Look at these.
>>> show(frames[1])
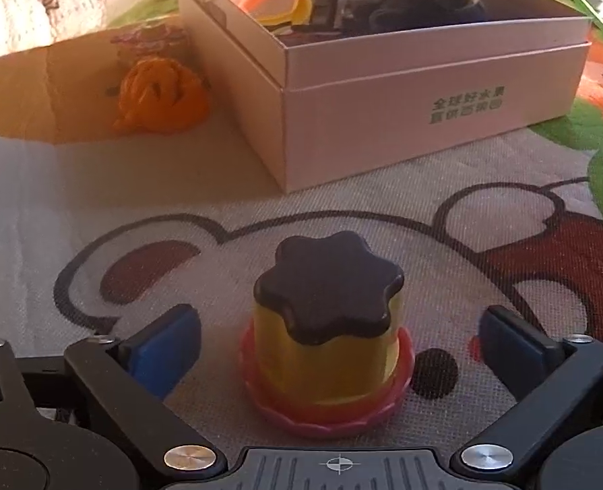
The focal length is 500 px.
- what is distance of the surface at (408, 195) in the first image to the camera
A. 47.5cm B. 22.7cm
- B. 22.7cm
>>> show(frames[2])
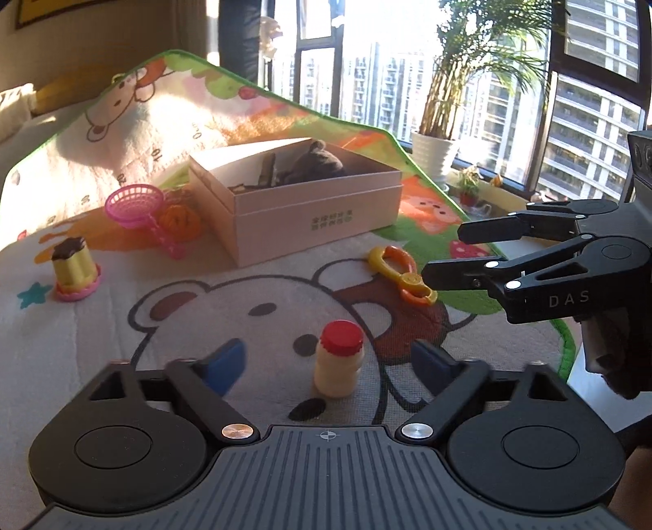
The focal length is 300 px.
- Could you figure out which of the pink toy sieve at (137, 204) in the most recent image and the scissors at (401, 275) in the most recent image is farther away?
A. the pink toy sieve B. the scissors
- A. the pink toy sieve
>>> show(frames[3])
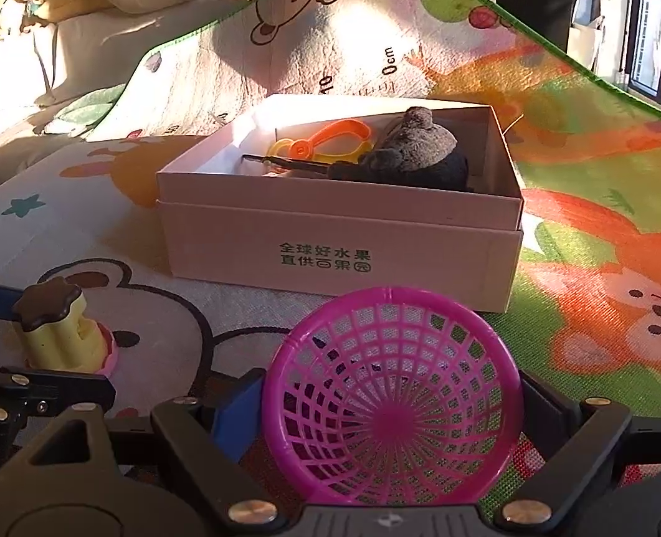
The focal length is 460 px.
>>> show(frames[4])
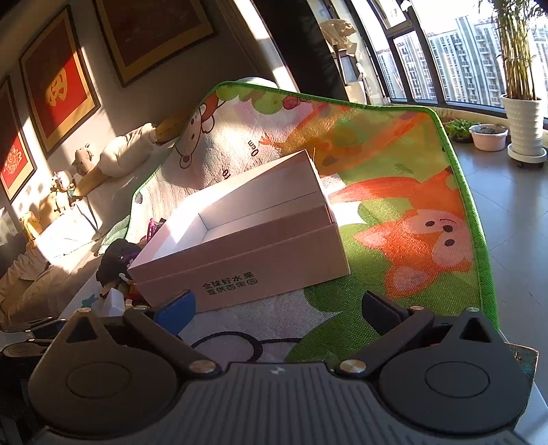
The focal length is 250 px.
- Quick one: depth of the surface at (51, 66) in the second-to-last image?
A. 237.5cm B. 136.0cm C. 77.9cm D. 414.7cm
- B. 136.0cm
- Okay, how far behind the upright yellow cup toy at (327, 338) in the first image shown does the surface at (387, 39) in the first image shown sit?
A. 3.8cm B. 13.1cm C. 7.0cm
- C. 7.0cm
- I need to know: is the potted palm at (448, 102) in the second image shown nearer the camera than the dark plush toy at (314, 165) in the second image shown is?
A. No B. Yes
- A. No
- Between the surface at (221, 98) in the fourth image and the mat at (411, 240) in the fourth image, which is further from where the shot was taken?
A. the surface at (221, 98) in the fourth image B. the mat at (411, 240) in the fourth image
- A. the surface at (221, 98) in the fourth image
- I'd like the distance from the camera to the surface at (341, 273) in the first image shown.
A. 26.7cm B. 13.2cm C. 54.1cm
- B. 13.2cm
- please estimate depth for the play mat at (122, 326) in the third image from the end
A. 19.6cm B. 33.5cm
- A. 19.6cm
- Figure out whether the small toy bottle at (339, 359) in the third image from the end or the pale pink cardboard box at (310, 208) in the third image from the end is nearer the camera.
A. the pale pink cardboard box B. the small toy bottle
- B. the small toy bottle
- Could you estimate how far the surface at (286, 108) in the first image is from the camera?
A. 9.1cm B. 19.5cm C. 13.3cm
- B. 19.5cm
